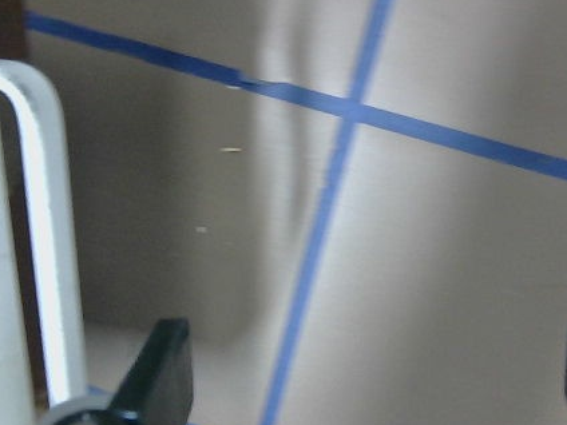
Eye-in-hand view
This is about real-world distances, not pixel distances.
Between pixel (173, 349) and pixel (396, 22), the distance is 218 mm.
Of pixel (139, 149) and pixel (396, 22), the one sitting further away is pixel (139, 149).
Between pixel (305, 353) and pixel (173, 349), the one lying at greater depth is pixel (305, 353).
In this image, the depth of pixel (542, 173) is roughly 300 mm.
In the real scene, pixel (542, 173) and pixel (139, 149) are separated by 222 mm, point to point.
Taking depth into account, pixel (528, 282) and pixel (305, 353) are 137 mm apart.
